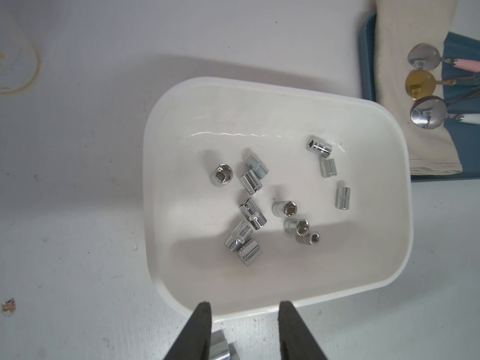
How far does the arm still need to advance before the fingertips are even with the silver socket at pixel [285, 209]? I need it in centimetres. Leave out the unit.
12.9
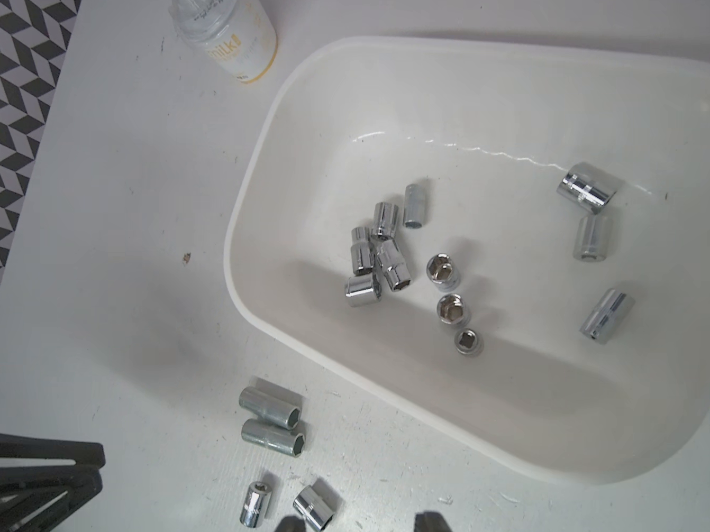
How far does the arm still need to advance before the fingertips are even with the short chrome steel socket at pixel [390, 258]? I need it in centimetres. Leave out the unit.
16.2
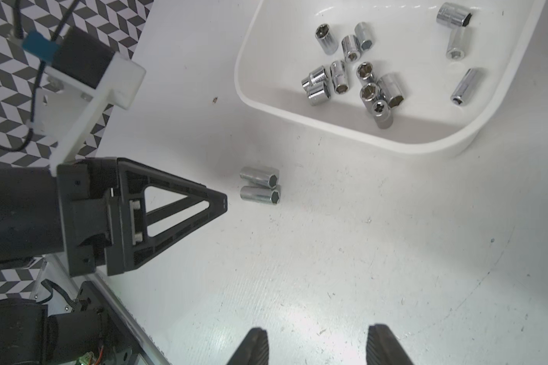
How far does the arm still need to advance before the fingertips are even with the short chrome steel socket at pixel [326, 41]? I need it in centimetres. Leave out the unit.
24.7
